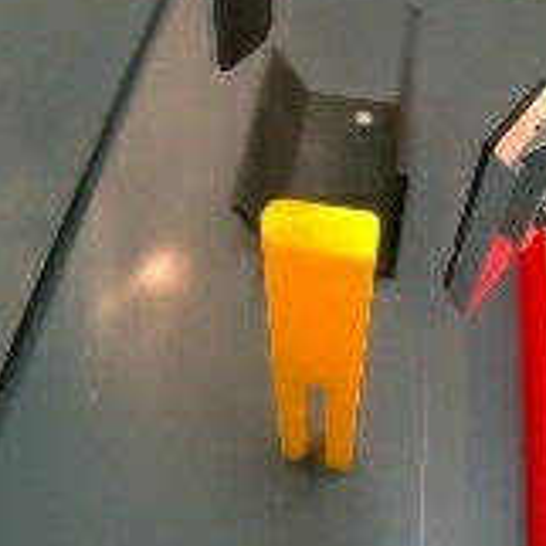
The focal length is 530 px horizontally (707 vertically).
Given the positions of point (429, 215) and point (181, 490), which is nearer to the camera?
point (181, 490)

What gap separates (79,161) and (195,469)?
0.632ft

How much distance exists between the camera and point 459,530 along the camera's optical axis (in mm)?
276

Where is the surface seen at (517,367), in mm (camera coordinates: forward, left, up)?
(313, -148, -43)

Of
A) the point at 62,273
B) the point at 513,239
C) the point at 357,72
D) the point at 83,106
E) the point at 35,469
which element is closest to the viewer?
the point at 513,239

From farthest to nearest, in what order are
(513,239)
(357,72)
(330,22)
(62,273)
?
(330,22), (357,72), (62,273), (513,239)

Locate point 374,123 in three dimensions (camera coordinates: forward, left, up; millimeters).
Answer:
(398, -78, 85)

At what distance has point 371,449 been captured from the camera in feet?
0.980

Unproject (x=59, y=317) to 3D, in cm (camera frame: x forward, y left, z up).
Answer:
(34.9, 13.6, -2.1)

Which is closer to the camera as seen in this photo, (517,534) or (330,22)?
(517,534)

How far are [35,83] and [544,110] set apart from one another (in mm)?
364

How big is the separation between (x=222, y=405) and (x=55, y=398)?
9.9cm

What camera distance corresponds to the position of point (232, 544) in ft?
0.926

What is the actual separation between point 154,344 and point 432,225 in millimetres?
195

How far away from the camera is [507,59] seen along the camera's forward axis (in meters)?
0.434

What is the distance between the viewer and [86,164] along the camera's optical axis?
395 millimetres

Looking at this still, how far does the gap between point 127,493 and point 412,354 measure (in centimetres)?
17.5

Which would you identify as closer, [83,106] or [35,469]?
[35,469]

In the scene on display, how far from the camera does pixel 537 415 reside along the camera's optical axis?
10.95 inches

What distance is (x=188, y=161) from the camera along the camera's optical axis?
403 mm

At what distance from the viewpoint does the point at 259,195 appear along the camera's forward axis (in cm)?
35.0

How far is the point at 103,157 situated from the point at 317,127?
162 mm

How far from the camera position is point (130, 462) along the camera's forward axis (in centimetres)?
30.5
